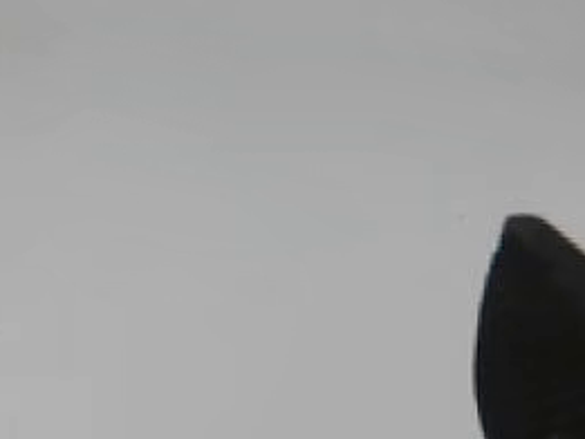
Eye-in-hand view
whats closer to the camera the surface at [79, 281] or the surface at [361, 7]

The surface at [79, 281].

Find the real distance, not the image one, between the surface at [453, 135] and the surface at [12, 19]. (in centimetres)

~17.8 cm.

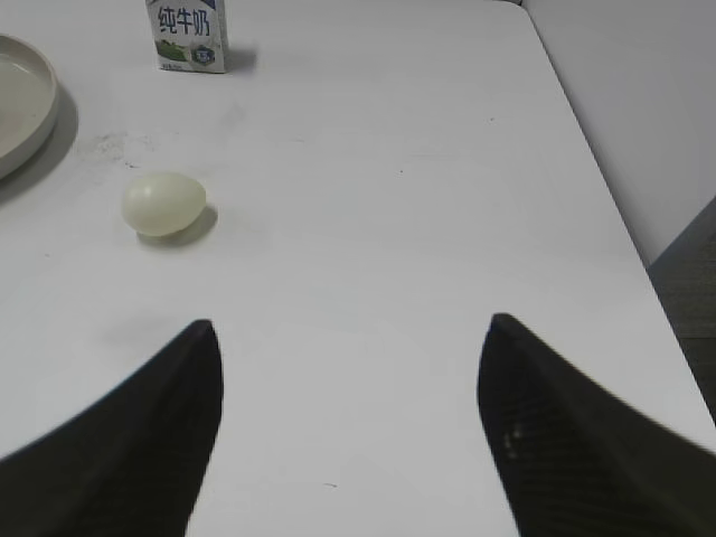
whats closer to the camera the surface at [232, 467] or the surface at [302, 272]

The surface at [232, 467].

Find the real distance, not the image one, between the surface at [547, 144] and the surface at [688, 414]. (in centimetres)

~25.3 cm.

